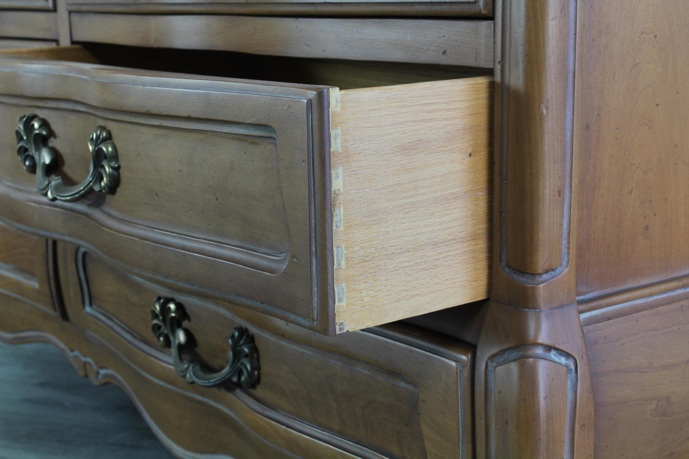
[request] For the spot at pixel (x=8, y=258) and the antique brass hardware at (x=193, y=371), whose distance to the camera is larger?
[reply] Probably the spot at pixel (x=8, y=258).
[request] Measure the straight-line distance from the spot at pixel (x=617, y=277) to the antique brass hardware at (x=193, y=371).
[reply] Around 36.3 cm.
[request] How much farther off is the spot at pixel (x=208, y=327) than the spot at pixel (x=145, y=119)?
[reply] Just about 17.8 cm.
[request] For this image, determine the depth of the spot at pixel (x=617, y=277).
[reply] 81.3 cm or so.
